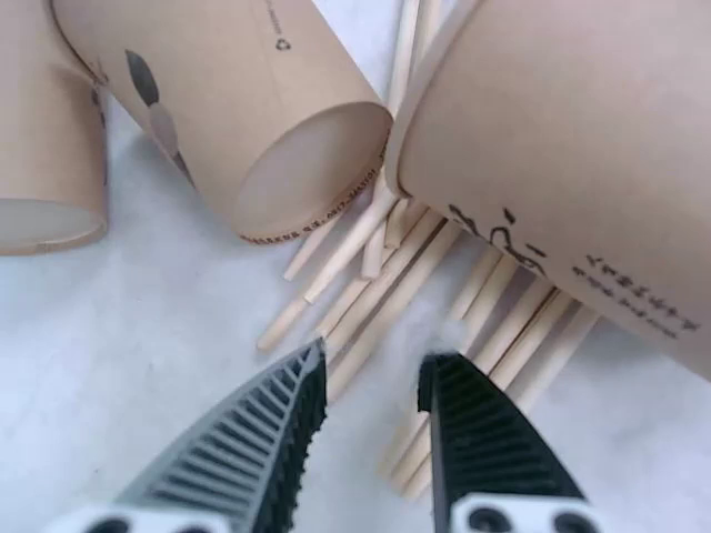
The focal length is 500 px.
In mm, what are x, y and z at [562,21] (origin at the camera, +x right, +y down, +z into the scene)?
(33, -40, 81)

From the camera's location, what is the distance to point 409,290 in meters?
0.149

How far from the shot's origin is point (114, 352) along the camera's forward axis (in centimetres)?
17.0

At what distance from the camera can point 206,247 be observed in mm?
173

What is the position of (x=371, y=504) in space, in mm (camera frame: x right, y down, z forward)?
(4, 64, 137)

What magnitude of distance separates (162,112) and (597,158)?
9.8 cm

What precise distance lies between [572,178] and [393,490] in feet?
0.312

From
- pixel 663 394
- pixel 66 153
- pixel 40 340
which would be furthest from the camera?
pixel 40 340

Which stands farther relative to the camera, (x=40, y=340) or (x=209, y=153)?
(x=40, y=340)

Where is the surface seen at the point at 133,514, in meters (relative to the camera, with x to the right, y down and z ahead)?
(-0.032, 0.036, 0.073)

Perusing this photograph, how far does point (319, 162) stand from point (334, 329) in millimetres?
51

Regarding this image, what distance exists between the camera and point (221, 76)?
116 millimetres

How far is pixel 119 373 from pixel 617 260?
152mm

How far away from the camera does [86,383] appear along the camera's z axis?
0.555ft

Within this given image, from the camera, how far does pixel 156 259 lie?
17.7 centimetres

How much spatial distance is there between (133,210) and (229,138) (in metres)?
0.089

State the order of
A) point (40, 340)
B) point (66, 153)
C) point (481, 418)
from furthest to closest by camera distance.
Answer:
point (40, 340), point (66, 153), point (481, 418)

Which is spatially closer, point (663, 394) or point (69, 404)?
point (663, 394)

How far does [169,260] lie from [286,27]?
0.092 meters

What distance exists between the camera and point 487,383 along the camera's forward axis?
111 millimetres

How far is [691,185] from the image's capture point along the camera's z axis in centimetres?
7.6

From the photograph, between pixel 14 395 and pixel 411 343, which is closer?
pixel 411 343

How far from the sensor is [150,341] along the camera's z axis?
0.550 ft
